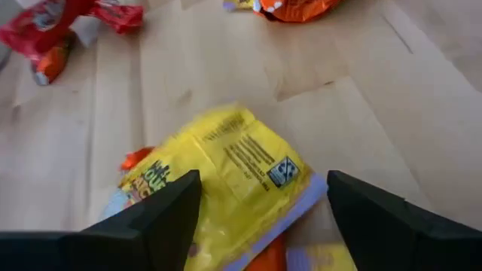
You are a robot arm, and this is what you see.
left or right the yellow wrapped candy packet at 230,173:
left
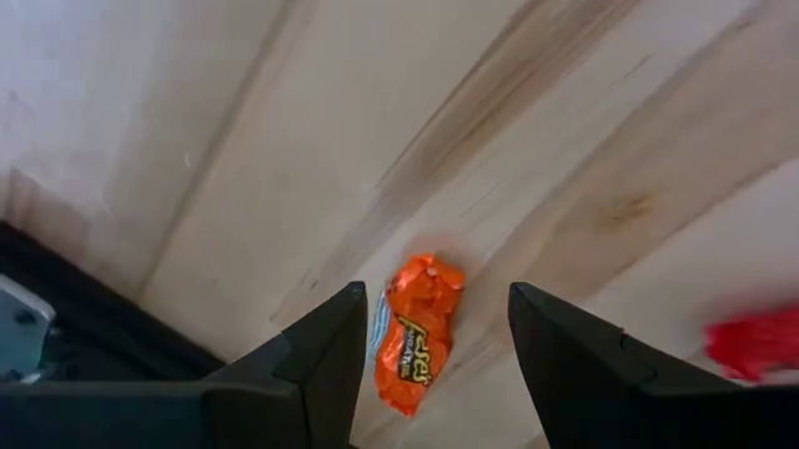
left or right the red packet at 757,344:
right
